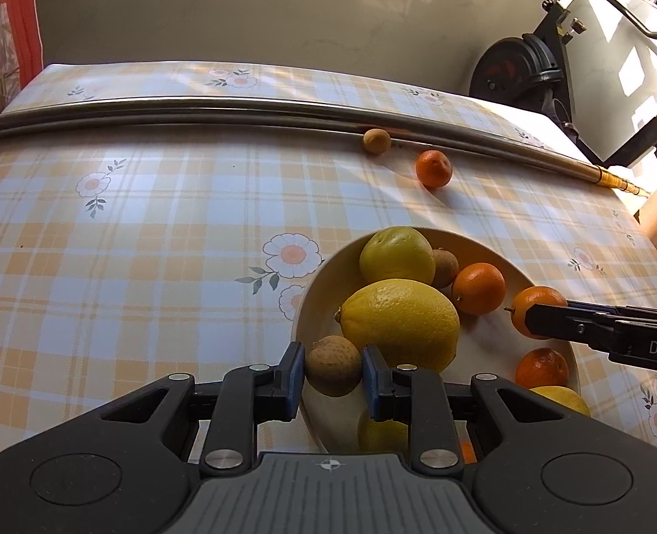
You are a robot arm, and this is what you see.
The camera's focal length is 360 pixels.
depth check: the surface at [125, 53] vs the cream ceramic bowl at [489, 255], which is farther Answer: surface at [125, 53]
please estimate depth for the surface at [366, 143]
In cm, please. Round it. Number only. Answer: 33
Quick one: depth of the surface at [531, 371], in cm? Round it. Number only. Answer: 20
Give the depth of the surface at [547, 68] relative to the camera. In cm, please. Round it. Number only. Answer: 91
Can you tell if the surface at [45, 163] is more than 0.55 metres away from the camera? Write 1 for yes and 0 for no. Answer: 0
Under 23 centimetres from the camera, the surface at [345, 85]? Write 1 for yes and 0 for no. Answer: 0
